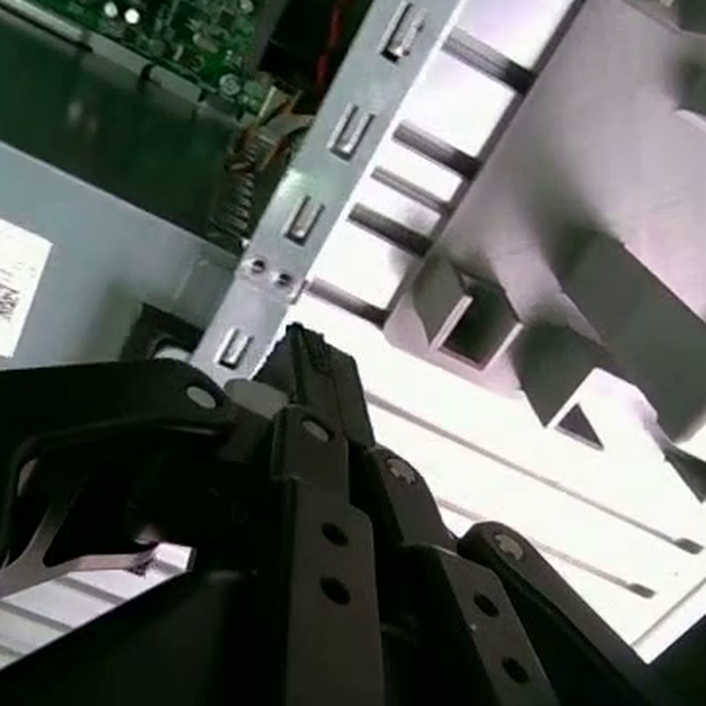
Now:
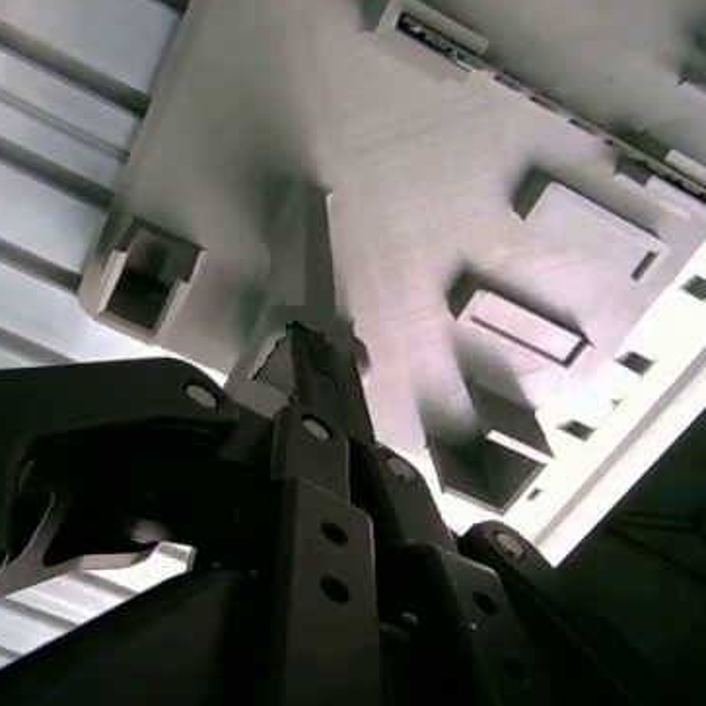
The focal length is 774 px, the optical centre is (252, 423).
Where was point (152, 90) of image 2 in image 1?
[485, 155]
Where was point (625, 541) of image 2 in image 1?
hidden
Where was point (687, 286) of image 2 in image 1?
out of view
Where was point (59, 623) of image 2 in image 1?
hidden
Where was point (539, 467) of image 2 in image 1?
out of view
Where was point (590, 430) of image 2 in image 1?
out of view
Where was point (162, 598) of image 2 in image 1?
on the gripper
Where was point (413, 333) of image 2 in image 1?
hidden
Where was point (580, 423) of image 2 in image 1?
out of view
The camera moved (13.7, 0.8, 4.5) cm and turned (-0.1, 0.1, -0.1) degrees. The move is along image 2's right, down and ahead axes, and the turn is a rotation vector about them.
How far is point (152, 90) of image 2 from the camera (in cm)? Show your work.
Same point in image 1: (485, 155)
Lens distortion: small
Corrected for the turn = (485, 155) rotated by (0.1, -0.1, 0.1) degrees = (484, 154)
Parallax in x = 484 - 152 = 332 px
Pixels from centre = 484 - 252 = 232 px
Depth = (focal length * move right - pixels from centre * move ahead) / parallax = (774 * 13.7 - 232 * 4.5) / 332 = (10603.8 - 1044) / 332 = 9559.8 / 332 = 28.8 cm
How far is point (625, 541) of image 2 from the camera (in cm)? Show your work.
Same point in image 1: hidden, so can't triangulate
Depth ≈ 131.1 cm
